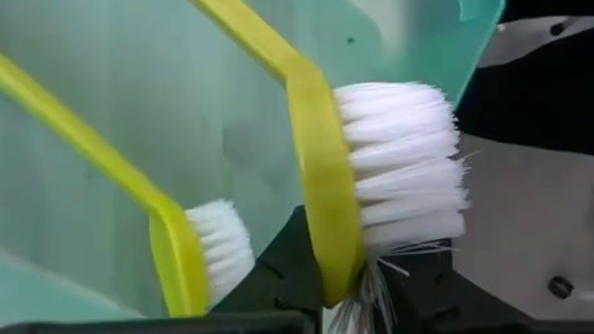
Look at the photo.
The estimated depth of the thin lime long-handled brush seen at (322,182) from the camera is 7.9 cm.
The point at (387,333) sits 7.6 cm from the camera.
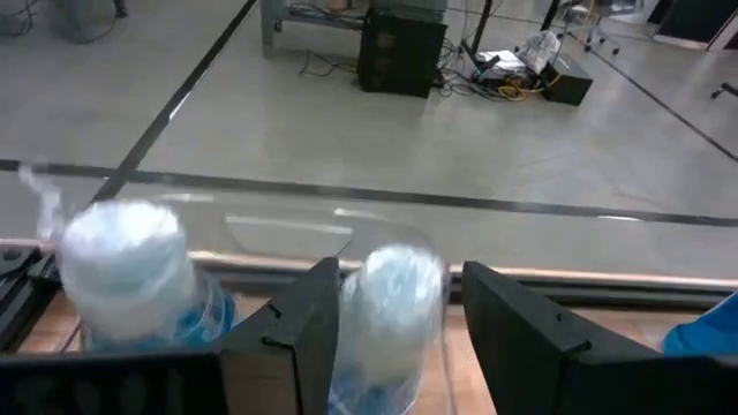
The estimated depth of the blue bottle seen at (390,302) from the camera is 10.5 cm.
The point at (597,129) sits 256.1 cm from the camera.
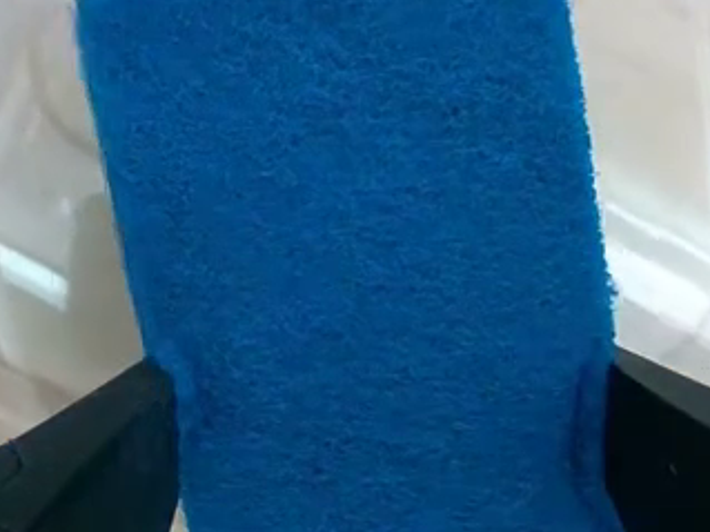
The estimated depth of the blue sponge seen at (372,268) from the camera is 9.3 cm.
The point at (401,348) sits 9.4 cm from the camera.
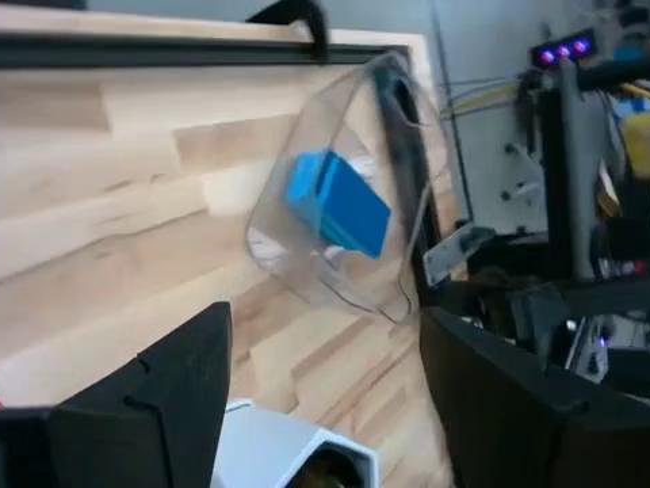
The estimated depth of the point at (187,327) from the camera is 8.8 cm.
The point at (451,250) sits 72.1 cm from the camera.
